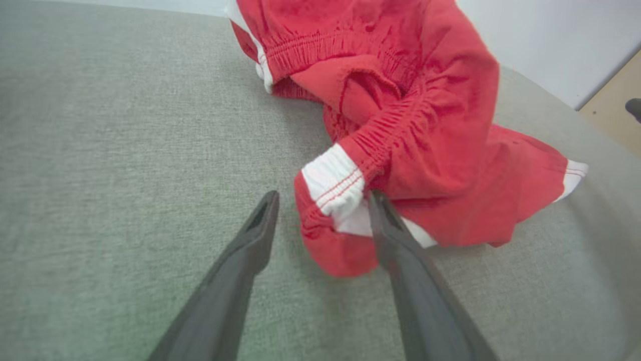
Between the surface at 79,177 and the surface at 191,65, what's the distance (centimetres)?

12.6

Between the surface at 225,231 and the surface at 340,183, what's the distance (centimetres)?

6.4

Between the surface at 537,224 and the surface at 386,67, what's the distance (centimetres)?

17.1

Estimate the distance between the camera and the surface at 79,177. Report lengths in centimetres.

11.8

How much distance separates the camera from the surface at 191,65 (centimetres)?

19.6

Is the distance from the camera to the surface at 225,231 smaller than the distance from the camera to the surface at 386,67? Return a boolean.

True

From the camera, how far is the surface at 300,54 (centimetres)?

15.5

